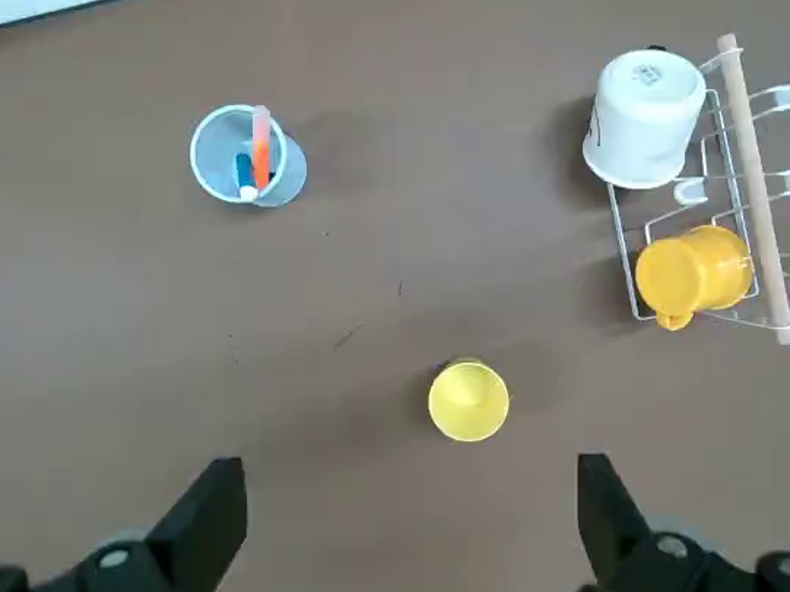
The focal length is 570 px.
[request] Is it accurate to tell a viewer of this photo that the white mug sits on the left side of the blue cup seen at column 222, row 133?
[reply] no
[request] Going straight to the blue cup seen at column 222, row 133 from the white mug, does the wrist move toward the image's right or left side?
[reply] left
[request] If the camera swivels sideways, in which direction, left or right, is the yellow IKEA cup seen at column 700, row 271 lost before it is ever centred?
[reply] left
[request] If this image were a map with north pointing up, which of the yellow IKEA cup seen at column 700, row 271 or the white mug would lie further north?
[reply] the white mug
